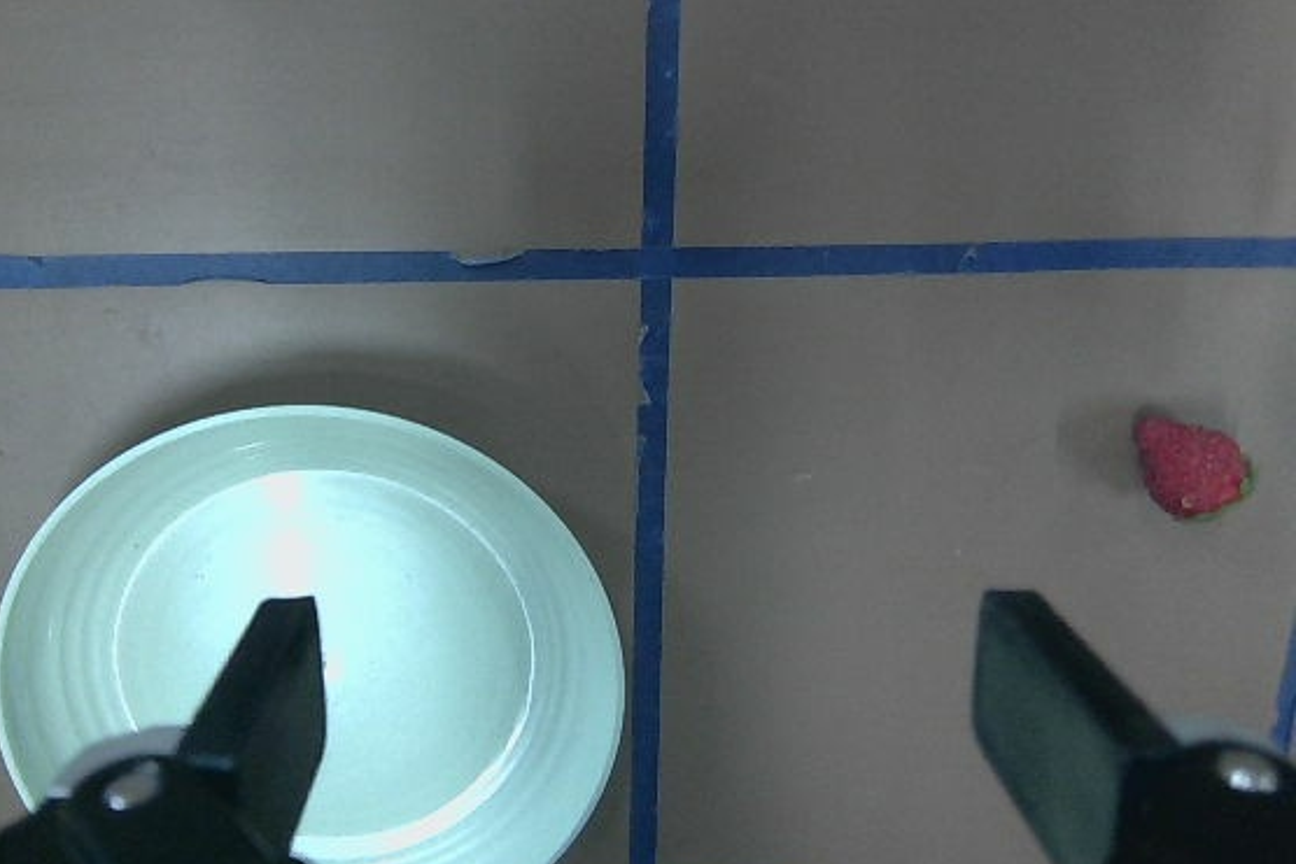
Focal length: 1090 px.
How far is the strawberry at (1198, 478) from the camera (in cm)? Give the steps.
True size ≈ 2.9 cm
Edge pixels: (1187, 425), (1206, 514)
Size in pixels = √((1206 − 1187)² + (514 − 425)²) = 91 px
Distance from the camera = focal length × true size ÷ size in pixels = 1090 × 2.9 ÷ 91 = 34.7 cm
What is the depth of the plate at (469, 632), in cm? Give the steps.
True size ≈ 19.3 cm
Edge pixels: (29, 549), (616, 749)
Size in pixels = √((616 − 29)² + (749 − 549)²) = 620 px
Distance from the camera = focal length × true size ÷ size in pixels = 1090 × 19.3 ÷ 620 = 33.9 cm
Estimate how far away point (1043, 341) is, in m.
0.355
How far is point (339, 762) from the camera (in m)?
0.372
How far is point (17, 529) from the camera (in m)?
0.350
